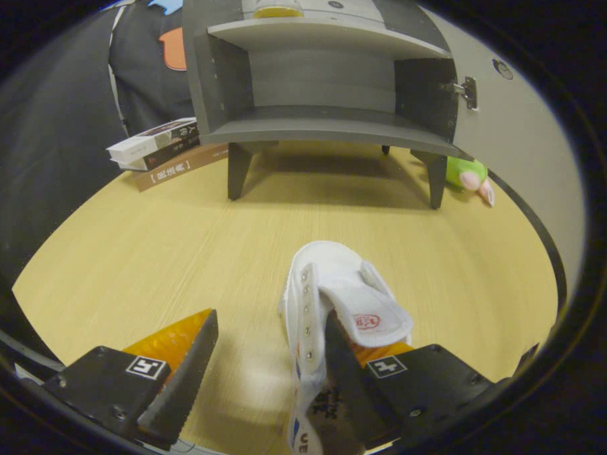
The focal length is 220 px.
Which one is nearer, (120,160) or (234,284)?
(234,284)

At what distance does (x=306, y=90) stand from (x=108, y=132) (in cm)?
78.1

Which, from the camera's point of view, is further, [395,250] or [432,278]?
[395,250]

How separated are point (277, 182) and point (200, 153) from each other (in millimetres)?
214

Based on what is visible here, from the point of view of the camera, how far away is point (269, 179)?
0.401m

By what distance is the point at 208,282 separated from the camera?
0.205 metres

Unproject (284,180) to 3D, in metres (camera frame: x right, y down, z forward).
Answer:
(-0.035, -0.102, 0.400)

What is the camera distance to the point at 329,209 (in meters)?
0.332

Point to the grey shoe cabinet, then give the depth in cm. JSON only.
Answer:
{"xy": [324, 72], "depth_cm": 39.4}

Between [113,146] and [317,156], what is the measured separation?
20.58 inches

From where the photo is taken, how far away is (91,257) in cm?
19.9

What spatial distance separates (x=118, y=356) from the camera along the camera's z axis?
0.049m

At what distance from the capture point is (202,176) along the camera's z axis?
1.344 ft

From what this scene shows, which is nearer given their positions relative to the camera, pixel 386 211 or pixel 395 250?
pixel 395 250

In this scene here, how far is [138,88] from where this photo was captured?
46.4 cm

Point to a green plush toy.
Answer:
(468, 176)

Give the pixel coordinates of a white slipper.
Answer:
(344, 286)

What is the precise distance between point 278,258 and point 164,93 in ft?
2.664

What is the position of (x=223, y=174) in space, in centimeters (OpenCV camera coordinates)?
(-16.5, -13.1, 41.9)

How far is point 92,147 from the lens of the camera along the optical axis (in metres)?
0.461
